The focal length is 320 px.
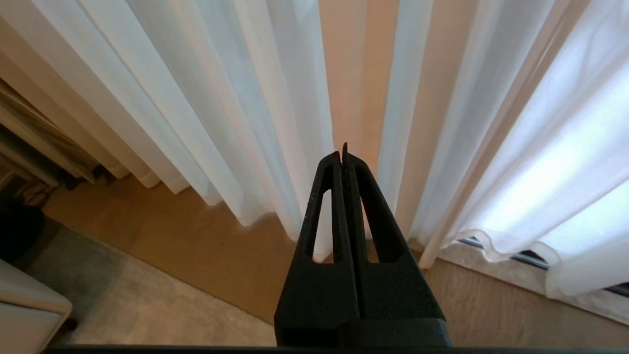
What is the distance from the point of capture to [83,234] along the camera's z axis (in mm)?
1302

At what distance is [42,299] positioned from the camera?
91.6cm

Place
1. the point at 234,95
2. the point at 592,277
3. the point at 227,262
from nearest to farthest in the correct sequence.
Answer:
the point at 234,95 → the point at 592,277 → the point at 227,262

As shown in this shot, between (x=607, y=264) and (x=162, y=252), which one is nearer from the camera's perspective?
(x=607, y=264)

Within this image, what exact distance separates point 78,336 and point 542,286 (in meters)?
1.555

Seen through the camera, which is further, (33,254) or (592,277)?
(33,254)

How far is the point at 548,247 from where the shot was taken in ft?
3.190

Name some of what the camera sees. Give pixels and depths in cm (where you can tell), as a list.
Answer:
- curtains (255, 112)
- wooden floor (196, 250): 118.9 cm

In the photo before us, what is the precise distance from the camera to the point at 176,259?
118.1 cm

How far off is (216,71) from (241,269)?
77.9 centimetres

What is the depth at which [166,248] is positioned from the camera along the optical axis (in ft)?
3.979

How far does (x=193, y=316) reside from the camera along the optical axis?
105.9 centimetres

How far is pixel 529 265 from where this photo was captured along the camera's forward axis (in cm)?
105.6

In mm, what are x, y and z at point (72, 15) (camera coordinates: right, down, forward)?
(-484, -335, 643)

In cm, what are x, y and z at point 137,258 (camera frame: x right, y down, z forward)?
(-66.3, 29.0, 120.8)

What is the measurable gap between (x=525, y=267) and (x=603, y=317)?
0.237 meters

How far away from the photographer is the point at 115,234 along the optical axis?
1.280 meters

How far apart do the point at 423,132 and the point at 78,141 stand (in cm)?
128.2
